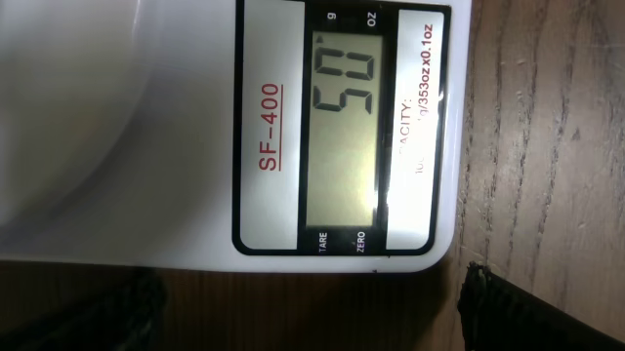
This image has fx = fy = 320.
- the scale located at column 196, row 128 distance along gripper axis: 1.2 cm
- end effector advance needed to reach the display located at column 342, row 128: 1.3 cm
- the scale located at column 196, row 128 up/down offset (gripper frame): 4.6 cm up
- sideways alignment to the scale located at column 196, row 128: 3.1 cm left
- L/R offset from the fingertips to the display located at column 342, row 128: 0.9 cm right
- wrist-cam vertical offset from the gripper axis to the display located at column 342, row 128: 4.6 cm up
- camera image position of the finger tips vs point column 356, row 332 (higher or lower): higher
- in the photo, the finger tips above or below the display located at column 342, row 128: below
